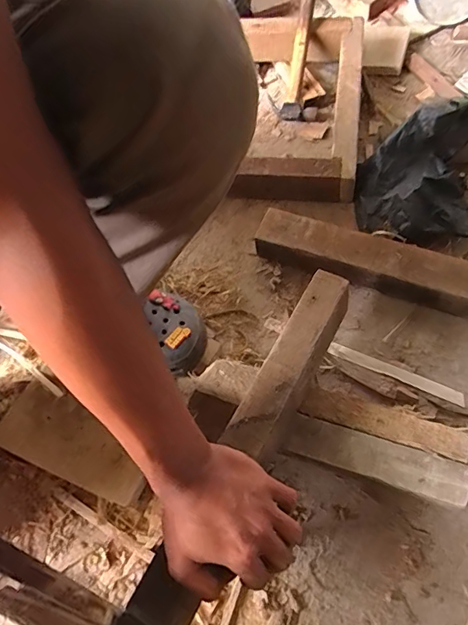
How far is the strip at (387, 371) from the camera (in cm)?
57.3
